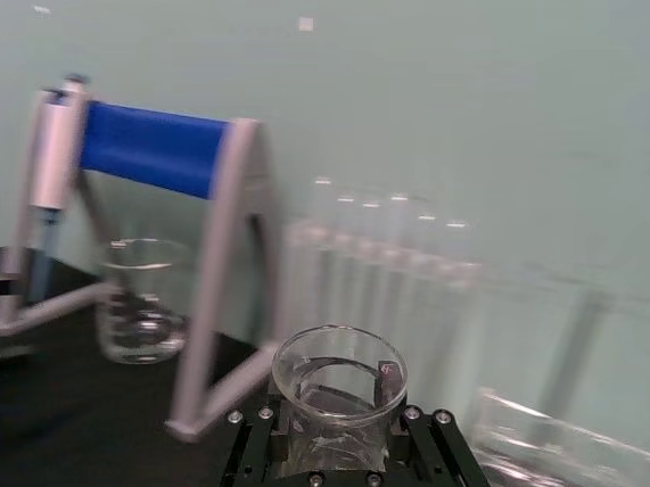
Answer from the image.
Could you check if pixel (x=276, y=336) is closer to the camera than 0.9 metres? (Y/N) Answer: Y.
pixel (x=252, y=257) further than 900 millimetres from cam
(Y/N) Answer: N.
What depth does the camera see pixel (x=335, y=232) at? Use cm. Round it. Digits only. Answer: 39
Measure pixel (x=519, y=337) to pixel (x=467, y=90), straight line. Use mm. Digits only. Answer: 213
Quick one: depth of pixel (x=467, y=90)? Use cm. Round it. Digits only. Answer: 36
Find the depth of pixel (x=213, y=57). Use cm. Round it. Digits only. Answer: 47
